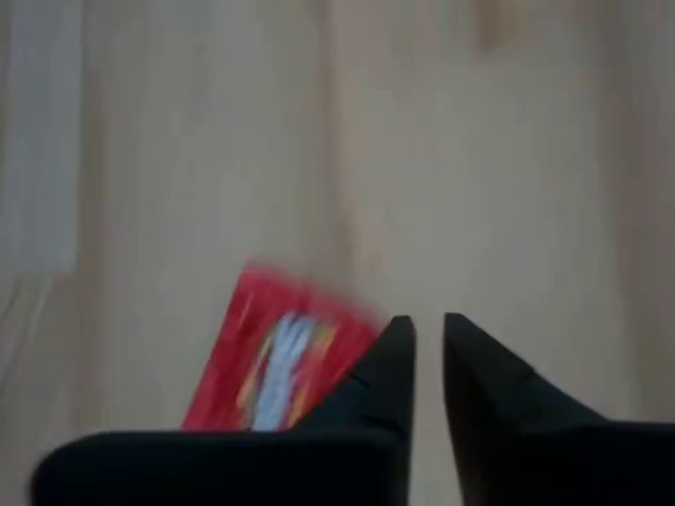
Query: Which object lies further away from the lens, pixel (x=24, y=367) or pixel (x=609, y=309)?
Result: Pixel (x=24, y=367).
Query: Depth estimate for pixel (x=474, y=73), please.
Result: 211 millimeters.
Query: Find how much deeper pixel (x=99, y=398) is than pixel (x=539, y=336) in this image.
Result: 45 millimeters.
